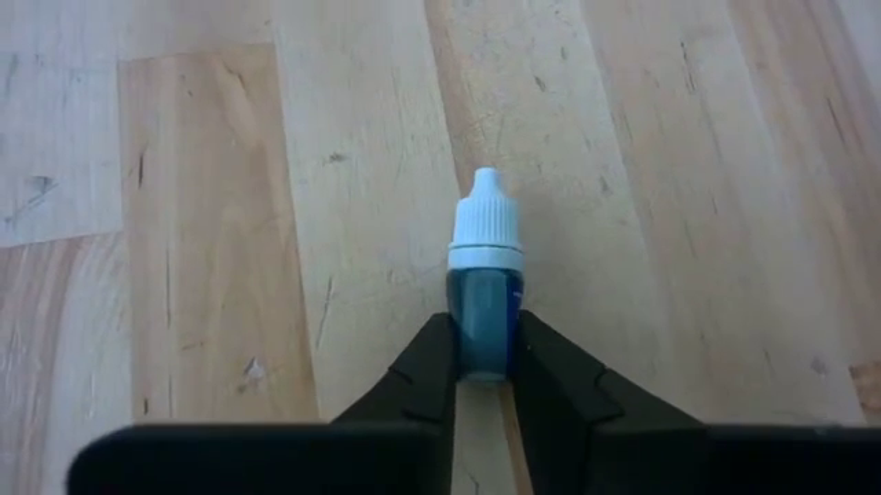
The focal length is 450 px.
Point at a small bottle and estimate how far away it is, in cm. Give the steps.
Position in the image: (485, 261)
Edges: (484, 168), (484, 381)
Apparent size = 381 - 168 = 213 px
Real size ≈ 4.7 cm
Depth = focal length * real size / apparent size = 450 * 4.7 / 213 = 9.9 cm
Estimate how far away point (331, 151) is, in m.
0.115
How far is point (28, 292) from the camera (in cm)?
10.6
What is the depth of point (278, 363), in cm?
10.5
